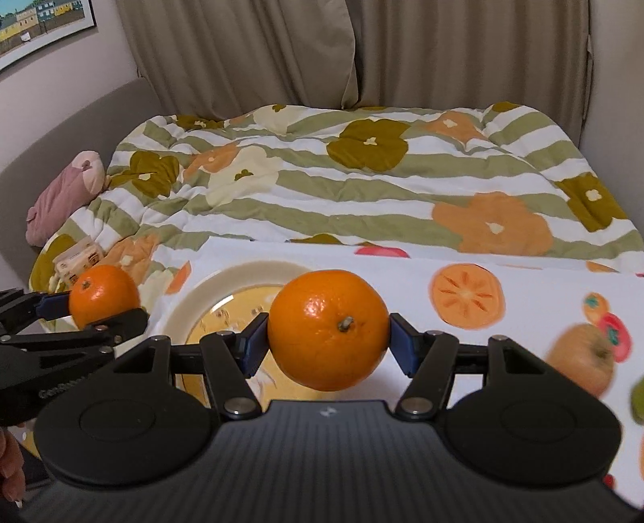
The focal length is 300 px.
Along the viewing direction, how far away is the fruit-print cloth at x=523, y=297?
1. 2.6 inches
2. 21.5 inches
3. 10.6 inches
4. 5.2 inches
3.

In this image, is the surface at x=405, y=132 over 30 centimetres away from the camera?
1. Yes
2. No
1.

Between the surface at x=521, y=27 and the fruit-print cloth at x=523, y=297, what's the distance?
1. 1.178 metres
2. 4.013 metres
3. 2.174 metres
1.

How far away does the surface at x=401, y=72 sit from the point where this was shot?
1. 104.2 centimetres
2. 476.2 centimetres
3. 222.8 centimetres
1.

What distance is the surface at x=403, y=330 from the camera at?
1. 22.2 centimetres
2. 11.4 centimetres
2.

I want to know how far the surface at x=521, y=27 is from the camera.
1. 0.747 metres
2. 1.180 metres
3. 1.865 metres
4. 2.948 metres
1.

